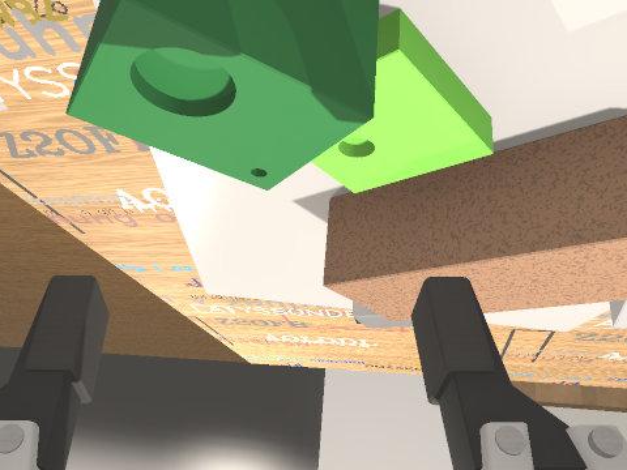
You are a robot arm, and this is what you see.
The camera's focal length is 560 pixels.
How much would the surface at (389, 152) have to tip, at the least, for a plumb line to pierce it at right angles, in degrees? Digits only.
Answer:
0
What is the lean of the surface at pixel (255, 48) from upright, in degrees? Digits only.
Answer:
0
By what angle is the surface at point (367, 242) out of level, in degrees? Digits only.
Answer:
90
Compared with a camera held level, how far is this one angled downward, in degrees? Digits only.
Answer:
24
